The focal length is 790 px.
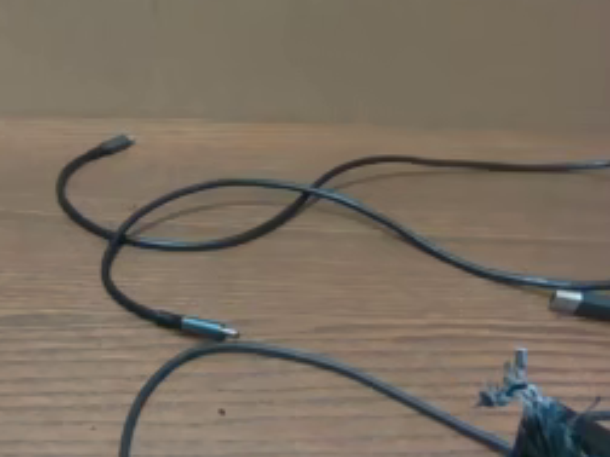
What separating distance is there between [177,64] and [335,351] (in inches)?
11.70

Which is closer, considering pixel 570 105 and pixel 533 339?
pixel 533 339

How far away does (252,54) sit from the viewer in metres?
0.610

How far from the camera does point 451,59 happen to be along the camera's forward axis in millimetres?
639

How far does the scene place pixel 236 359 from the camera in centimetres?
38.7

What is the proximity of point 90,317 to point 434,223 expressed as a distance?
0.233m

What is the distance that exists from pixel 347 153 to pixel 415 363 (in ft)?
0.766

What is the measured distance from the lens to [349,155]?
0.598 meters

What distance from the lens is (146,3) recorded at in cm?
57.6

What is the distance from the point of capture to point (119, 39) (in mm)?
586

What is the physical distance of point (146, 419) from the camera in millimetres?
346

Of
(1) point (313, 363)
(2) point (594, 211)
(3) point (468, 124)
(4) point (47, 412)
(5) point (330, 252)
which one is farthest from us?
(3) point (468, 124)

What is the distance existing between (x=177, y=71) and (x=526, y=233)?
275 millimetres

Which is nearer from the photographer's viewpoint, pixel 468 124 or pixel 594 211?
pixel 594 211

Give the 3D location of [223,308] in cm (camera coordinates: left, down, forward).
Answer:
(4.4, 4.2, 42.1)

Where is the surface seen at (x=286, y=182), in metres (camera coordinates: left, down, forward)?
(0.014, -0.031, 0.538)

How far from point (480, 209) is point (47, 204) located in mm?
282

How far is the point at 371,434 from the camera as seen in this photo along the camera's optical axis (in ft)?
1.178

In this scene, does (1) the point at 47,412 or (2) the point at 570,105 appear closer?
(1) the point at 47,412

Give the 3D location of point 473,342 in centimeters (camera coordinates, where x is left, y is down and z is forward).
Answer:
(-8.0, 5.5, 42.4)

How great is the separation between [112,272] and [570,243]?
0.279m

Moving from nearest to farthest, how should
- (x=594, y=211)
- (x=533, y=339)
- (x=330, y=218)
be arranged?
(x=533, y=339) → (x=330, y=218) → (x=594, y=211)

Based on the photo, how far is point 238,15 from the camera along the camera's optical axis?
1.944ft
